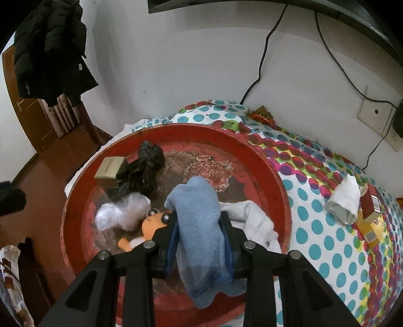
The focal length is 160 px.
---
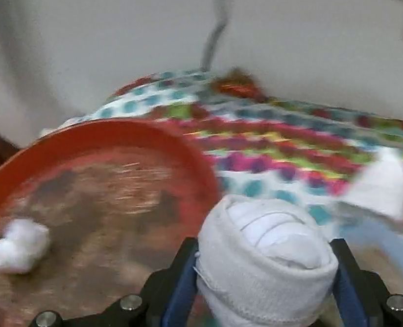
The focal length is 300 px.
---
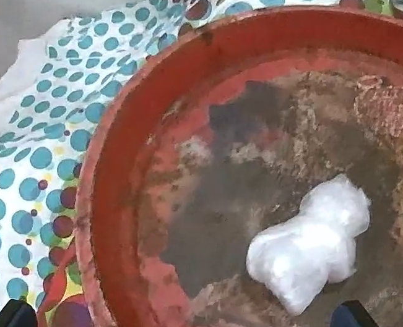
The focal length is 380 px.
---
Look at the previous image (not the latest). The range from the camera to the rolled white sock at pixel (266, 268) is 8.6 cm.
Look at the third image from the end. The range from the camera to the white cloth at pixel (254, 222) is 11.5 cm.
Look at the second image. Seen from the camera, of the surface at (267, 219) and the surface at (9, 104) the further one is the surface at (9, 104).
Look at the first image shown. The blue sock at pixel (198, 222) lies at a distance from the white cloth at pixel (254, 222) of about 5.1 cm.
